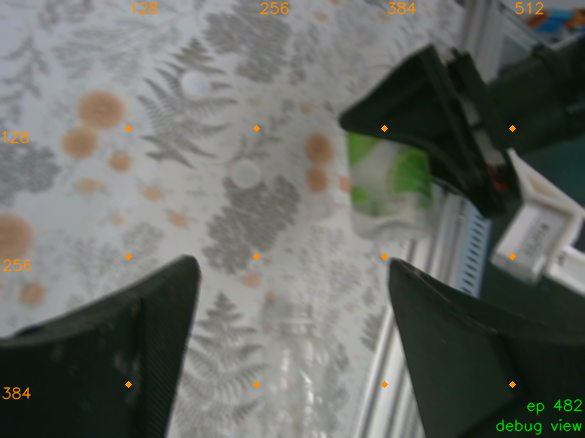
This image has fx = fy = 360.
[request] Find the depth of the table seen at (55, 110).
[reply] approximately 33.7 centimetres
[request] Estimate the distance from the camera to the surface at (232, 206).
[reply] approximately 38.0 centimetres
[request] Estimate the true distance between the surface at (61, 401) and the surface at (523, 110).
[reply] approximately 26.2 centimetres
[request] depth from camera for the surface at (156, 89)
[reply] approximately 37.7 centimetres
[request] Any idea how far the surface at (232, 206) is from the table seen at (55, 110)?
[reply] approximately 19.0 centimetres
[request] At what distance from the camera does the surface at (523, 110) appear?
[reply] approximately 21.9 centimetres
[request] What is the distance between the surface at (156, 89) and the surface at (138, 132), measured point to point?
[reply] approximately 5.5 centimetres
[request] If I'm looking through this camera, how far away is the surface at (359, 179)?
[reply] approximately 27.0 centimetres
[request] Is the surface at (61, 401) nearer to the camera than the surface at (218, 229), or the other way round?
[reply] the surface at (61, 401)
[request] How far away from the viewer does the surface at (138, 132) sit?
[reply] approximately 36.0 centimetres
